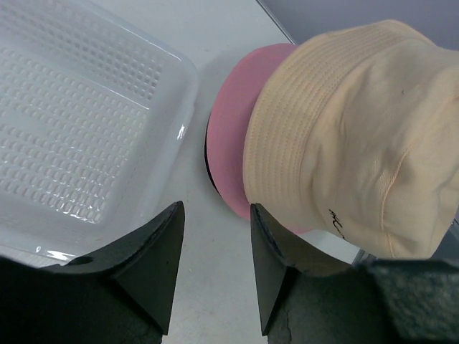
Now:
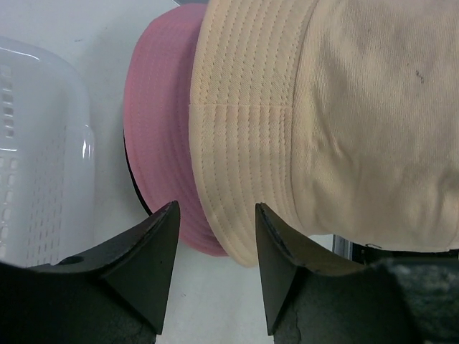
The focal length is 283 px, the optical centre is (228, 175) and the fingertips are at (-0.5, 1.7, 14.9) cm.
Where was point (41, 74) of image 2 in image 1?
[178, 68]
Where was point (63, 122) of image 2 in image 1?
[180, 98]
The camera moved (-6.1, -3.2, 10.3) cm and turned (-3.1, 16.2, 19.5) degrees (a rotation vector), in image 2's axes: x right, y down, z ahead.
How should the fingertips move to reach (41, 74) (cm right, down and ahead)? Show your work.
Match in image 1: (178, 68)
Lens distortion: small
With the camera's turn undone = (178, 68) rotated by (3.1, -16.2, -19.5) degrees = (46, 77)
Parallax in x = 46 - 41 = 5 px, too small to triangulate
Estimated depth: about 20.6 cm
Right of the camera: about -13.8 cm
Down from the camera: about -7.4 cm
From the fingertips = (right, down, depth) - fingertips = (-13.8, -7.4, 20.6) - (-0.5, 1.7, 14.9) = (-13.3, -9.1, 5.7) cm
Would the fingertips close on that exact spot? no
